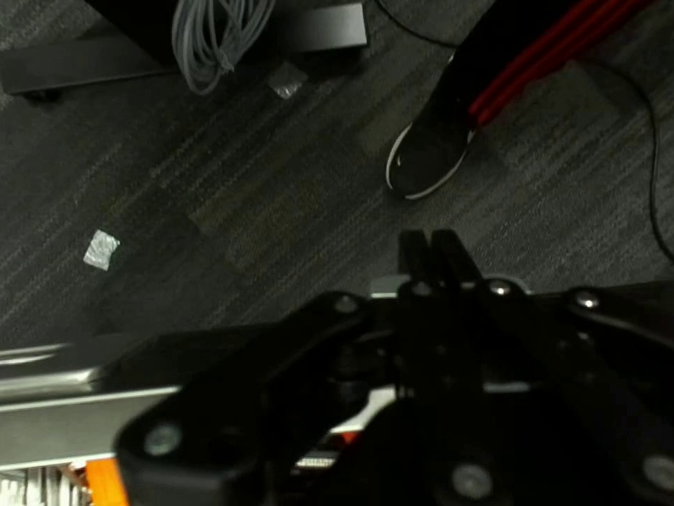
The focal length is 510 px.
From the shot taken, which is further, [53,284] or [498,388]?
[53,284]

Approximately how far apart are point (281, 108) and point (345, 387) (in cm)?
94.6

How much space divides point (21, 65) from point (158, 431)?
44.18 inches

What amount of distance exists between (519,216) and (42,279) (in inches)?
37.41

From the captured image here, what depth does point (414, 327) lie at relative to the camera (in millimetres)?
104

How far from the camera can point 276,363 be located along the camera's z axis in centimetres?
10.0

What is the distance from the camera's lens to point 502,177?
3.314 ft

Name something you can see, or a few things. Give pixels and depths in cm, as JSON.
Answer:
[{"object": "floor", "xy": [294, 211], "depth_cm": 102.0}, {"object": "dark shoe", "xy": [424, 159], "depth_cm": 98.3}]

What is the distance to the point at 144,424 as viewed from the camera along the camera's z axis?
0.08 meters

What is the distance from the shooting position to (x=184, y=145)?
1.02 meters

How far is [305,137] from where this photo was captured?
3.319 feet

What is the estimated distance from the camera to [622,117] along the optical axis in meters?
0.99

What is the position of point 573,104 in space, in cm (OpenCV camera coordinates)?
(46.6, -29.2, 99.4)

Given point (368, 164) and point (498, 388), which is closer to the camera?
point (498, 388)

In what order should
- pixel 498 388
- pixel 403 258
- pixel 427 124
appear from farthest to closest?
1. pixel 427 124
2. pixel 403 258
3. pixel 498 388

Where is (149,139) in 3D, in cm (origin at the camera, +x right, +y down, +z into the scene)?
(-36.4, -22.1, 102.5)

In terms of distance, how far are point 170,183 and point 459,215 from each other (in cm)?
57.4

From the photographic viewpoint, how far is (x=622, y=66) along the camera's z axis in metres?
0.98
